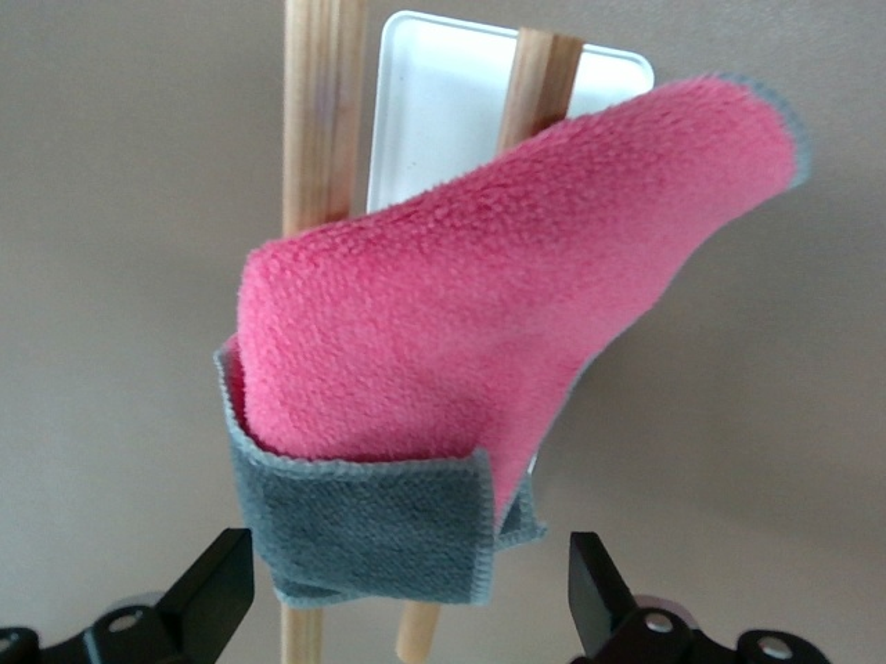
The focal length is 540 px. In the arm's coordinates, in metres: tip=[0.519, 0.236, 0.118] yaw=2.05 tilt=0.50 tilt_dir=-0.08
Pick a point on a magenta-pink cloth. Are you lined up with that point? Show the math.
Magenta-pink cloth: pixel (425, 328)
Where the gripper would land: (413, 540)
Error right in the picture ~ 0.010 m
Error up in the picture ~ 0.079 m
Picture right, in the arm's axes = (cos(yaw), sin(yaw)) = (cos(2.05), sin(2.05)) = (-0.461, 0.887)
Picture up, in the arm's axes = (-sin(yaw), cos(yaw)) = (-0.887, -0.461)
Move = error right * picture right + error up * picture up = 0.010 * (-0.461, 0.887) + 0.079 * (-0.887, -0.461) = (-0.075, -0.028) m
Goal = tip + move = (0.519, 0.236) + (-0.075, -0.028) = (0.444, 0.208) m
Distance to move = sqrt((-0.075)**2 + (-0.028)**2) = 0.080 m
Lined up (within 0.02 m)? 0.080 >= 0.02, so no
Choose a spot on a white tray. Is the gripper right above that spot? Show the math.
White tray: pixel (445, 68)
Where the gripper would land: (413, 540)
Error right in the picture ~ -0.024 m (measured in the arm's xy plane; from this camera angle, the point appears right of the landing spot)
Error up in the picture ~ 0.124 m
Picture right, in the arm's axes = (cos(yaw), sin(yaw)) = (cos(2.05), sin(2.05)) = (-0.461, 0.887)
Picture up, in the arm's axes = (-sin(yaw), cos(yaw)) = (-0.887, -0.461)
Move = error right * picture right + error up * picture up = -0.024 * (-0.461, 0.887) + 0.124 * (-0.887, -0.461) = (-0.099, -0.078) m
Goal = tip + move = (0.519, 0.236) + (-0.099, -0.078) = (0.420, 0.158) m
Distance to move = sqrt((-0.099)**2 + (-0.078)**2) = 0.126 m
Lined up (within 0.02 m)? 0.126 >= 0.02, so no
